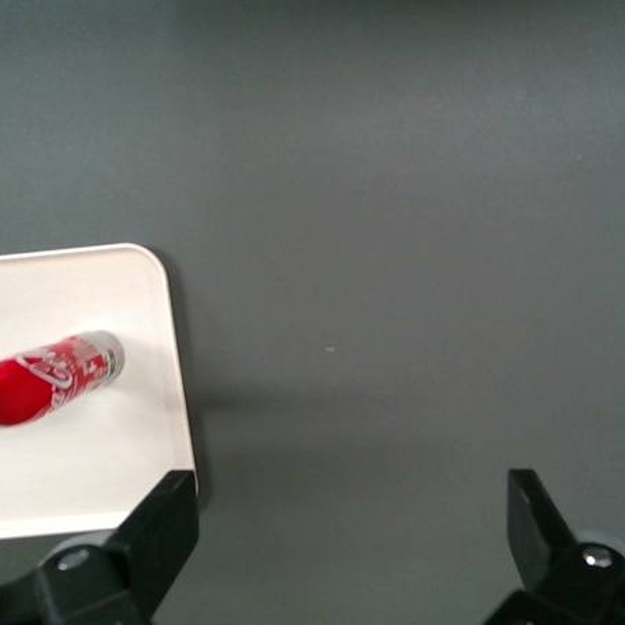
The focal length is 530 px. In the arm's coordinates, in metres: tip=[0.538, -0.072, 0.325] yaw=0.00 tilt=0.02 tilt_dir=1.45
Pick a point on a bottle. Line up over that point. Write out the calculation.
Bottle: pixel (34, 382)
Where the gripper would land: (370, 317)
Error right in the picture ≈ -0.238 m
Error up in the picture ≈ -0.024 m
Picture right, in the arm's axes = (cos(yaw), sin(yaw)) = (cos(0.00), sin(0.00)) = (1.000, 0.000)
Picture up, in the arm's axes = (-sin(yaw), cos(yaw)) = (0.000, 1.000)
Move = error right · picture right + error up · picture up = -0.238 · (1.000, 0.000) + (-0.024) · (0.000, 1.000) = (-0.238, -0.024) m
Goal = tip + move = (0.538, -0.072) + (-0.238, -0.024) = (0.300, -0.096) m
Distance to move = √((-0.238)² + (-0.024)²) = 0.239 m
Lined up to begin with (within 0.02 m)? 0.239 ≥ 0.02, so no
